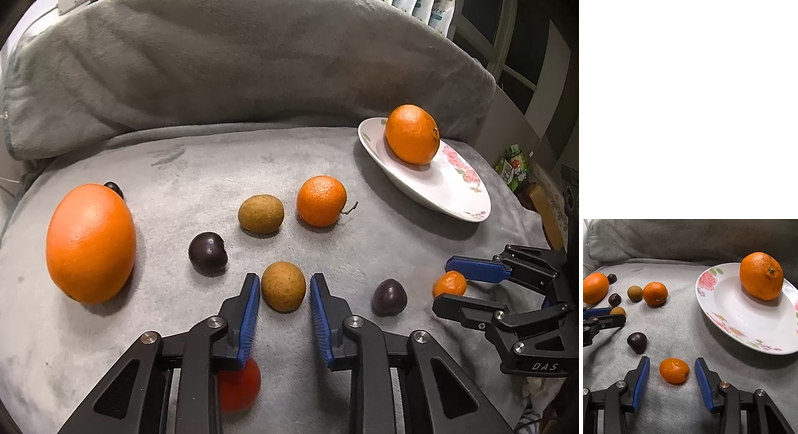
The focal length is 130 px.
Question: Camera distance of the flowered white plate located at <732, 321> (centimetres)? Reply in plain English.
Answer: The flowered white plate located at <732, 321> is at a depth of 14.6 cm.

Question: dist pixel <756, 341> to the small orange kumquat located at <674, 370> (centimetres)? Reply in plain English.
Answer: A string stretched from pixel <756, 341> to the small orange kumquat located at <674, 370> would measure 8.3 cm.

Question: From where this photo was taken, how far away is the small orange kumquat located at <674, 370> (centimetres)? Reply in plain English.
Answer: The small orange kumquat located at <674, 370> is at a depth of 10.6 cm.

Question: Estimate the camera's range to pixel <756, 341>. Answer in centimetres. Reply in plain English.
Answer: Pixel <756, 341> sits 11.4 cm from the camera.

Question: For this image, is pixel <704, 342> less than 29 cm away from the camera? Reply YES or NO.
Answer: YES

Question: Find the depth of pixel <693, 390>. Answer in centimetres. Reply in plain English.
Answer: Pixel <693, 390> has a depth from the camera of 10.9 cm.

Question: Please estimate how far the flowered white plate located at <732, 321> lies from pixel <693, 390>. Answer in centimetres. Reply in plain English.
Answer: Straight-line distance, the flowered white plate located at <732, 321> to pixel <693, 390>: 8.9 cm.

Question: Where along the depth axis is pixel <689, 283>, counting from the camera (centimetres)? Reply in plain English.
Answer: Measured from the camera, pixel <689, 283> is 21.7 cm away.

